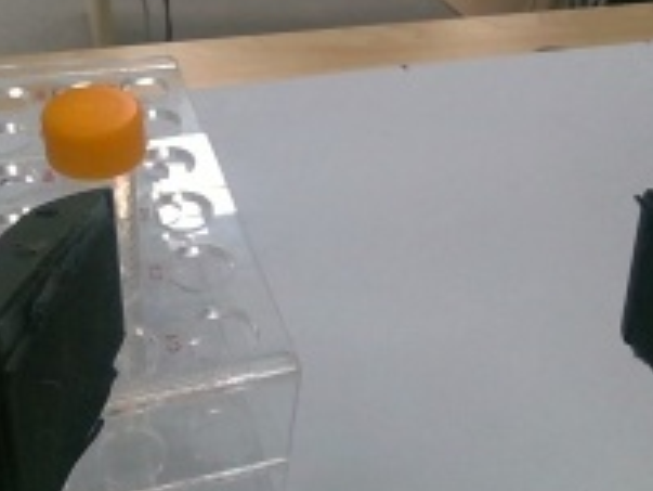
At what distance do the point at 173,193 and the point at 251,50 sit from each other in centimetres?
29.1

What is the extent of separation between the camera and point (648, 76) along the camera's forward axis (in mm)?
466

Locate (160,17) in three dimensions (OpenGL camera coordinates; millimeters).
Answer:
(-391, 537, -1632)

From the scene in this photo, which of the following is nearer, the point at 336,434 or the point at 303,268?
the point at 336,434

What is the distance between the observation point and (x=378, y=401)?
9.69 inches

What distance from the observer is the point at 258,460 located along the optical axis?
0.18m

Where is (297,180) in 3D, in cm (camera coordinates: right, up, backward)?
(-1.4, 3.1, -33.8)

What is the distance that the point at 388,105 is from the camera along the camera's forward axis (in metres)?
0.40

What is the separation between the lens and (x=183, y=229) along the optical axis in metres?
0.20

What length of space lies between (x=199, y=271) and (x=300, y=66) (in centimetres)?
30.8

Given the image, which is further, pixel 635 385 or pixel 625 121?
pixel 625 121

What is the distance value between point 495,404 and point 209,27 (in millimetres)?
1904

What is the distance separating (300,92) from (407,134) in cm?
6.9

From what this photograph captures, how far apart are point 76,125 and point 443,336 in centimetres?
17.4

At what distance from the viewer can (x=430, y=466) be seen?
9.01 inches

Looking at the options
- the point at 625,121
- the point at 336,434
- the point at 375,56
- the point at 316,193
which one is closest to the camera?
the point at 336,434

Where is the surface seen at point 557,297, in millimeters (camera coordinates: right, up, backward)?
(95, -21, -297)

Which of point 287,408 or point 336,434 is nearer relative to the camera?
point 287,408

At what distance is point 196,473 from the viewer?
0.588 feet

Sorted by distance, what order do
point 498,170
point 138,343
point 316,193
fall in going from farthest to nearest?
point 498,170 > point 316,193 > point 138,343

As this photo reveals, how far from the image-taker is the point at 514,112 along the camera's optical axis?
41.0 centimetres

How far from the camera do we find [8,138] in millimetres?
219
